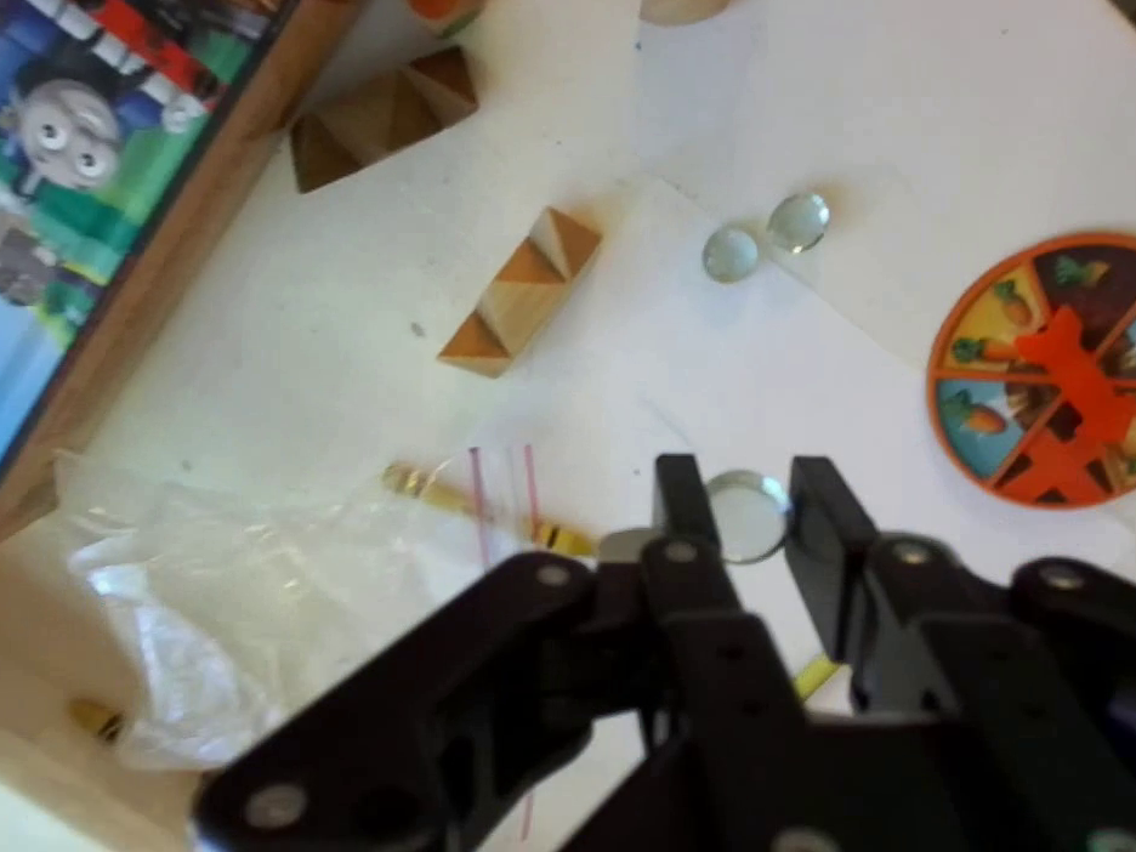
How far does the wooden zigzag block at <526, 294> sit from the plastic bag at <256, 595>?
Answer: 129 mm
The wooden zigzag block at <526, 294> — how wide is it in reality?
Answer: 22 mm
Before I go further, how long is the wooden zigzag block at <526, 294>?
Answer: 61 mm
